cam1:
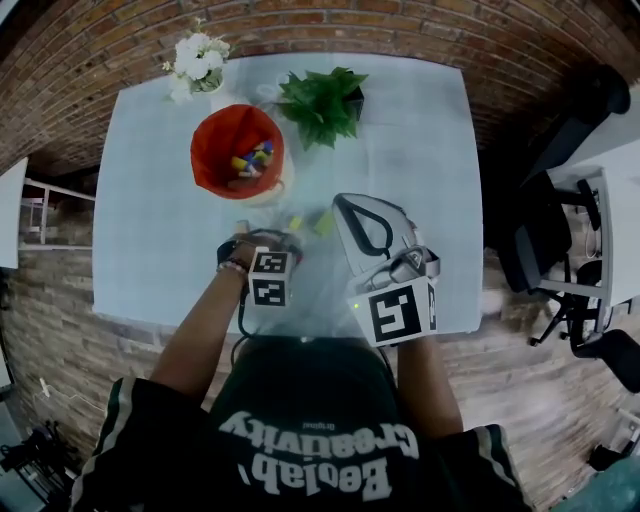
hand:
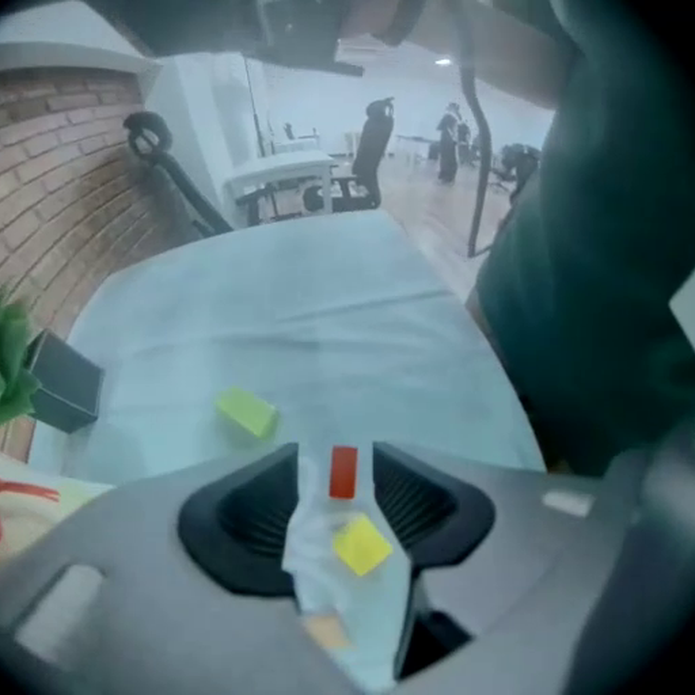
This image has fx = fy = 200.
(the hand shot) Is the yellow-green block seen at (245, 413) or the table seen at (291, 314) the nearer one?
The yellow-green block
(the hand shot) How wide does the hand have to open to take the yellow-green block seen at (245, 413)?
About 0.033 m
